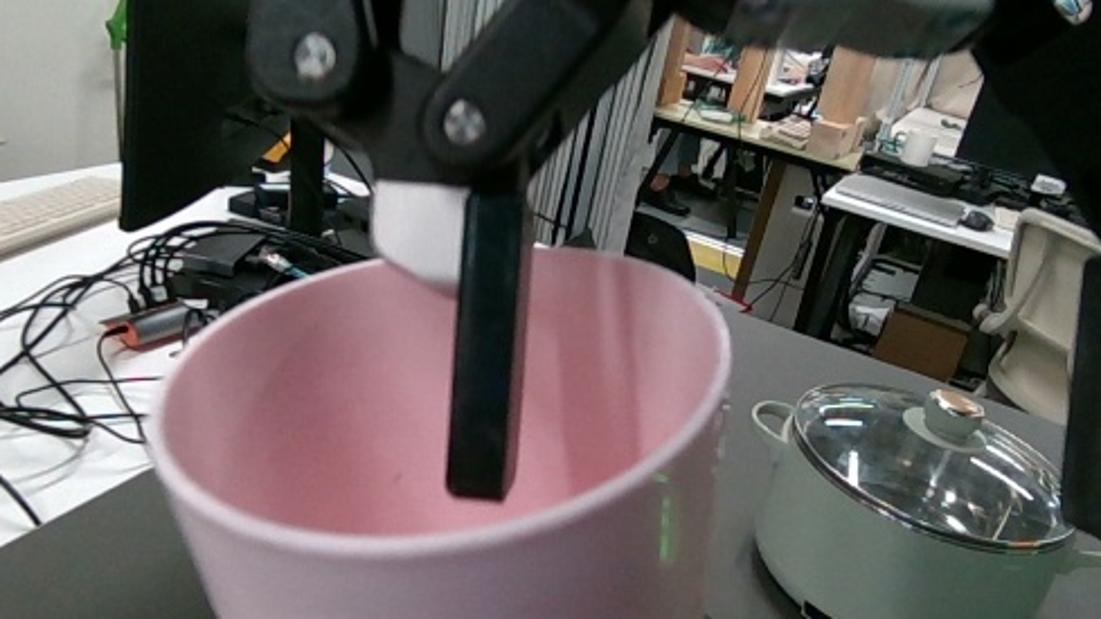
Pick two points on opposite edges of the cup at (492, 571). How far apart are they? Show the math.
Physical size ≈ 5.6 cm
Endpoints: (199, 571), (703, 571)
Size in pixels = 703 - 199 = 504 px
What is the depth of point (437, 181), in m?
0.117
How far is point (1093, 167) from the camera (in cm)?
13.8
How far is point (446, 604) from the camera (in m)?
0.081
